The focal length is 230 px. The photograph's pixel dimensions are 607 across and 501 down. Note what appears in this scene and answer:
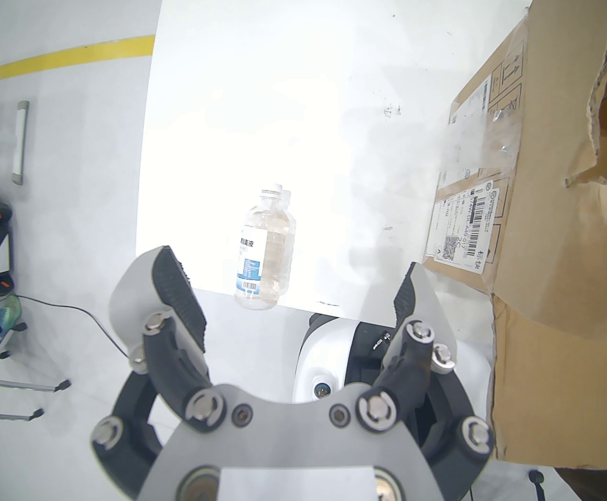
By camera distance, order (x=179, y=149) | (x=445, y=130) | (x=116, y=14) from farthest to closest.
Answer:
1. (x=116, y=14)
2. (x=179, y=149)
3. (x=445, y=130)

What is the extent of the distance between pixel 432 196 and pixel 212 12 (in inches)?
18.12

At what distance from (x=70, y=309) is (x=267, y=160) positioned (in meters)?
1.556

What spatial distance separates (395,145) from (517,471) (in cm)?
158.6

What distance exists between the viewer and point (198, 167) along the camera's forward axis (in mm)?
375

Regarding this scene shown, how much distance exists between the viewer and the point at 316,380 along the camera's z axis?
65.0 centimetres

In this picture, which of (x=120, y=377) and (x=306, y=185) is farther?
(x=120, y=377)

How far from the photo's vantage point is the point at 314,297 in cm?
37.0

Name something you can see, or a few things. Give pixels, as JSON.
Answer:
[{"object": "clear labelled bottle", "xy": [263, 250]}, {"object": "box", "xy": [537, 189]}]

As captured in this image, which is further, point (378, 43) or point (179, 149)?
point (179, 149)

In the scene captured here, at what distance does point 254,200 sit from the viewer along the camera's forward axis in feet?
1.207

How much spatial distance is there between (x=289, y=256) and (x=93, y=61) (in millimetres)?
1550

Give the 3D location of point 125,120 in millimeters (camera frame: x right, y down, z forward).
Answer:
(-844, -621, 1015)

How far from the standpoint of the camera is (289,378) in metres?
1.007

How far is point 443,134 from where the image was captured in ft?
1.060

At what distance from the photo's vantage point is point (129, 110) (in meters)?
1.009

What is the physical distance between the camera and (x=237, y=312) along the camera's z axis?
3.321ft

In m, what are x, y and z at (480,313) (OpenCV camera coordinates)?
(0.260, 0.092, 0.335)
